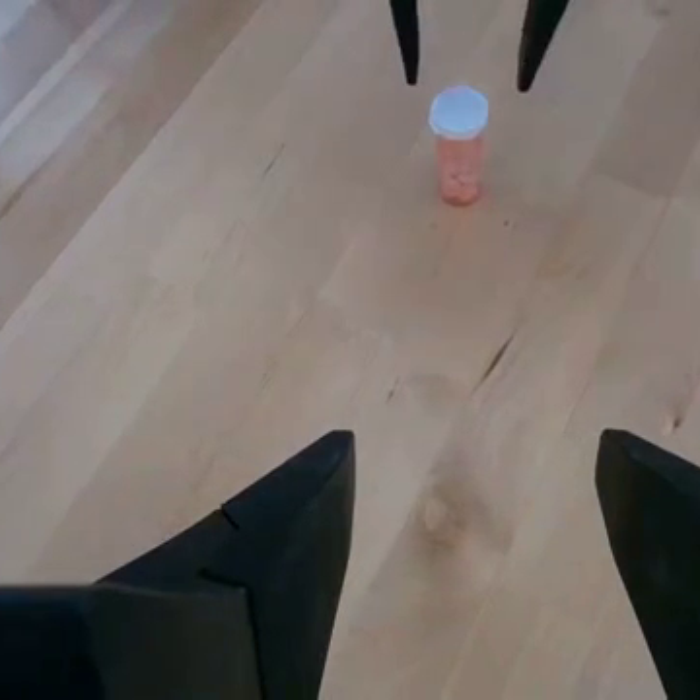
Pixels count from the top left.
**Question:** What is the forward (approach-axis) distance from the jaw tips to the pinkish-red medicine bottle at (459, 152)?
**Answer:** about 21.5 cm

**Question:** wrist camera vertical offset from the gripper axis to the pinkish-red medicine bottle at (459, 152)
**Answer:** up: 4.4 cm

